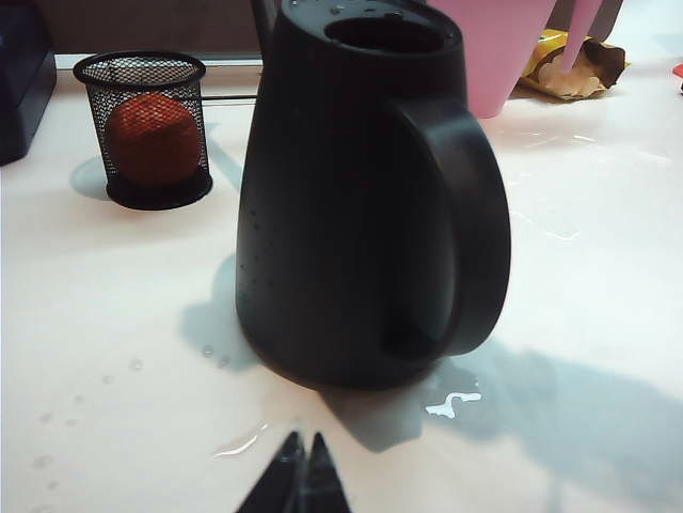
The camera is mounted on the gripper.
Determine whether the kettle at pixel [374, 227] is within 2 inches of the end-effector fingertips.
No.

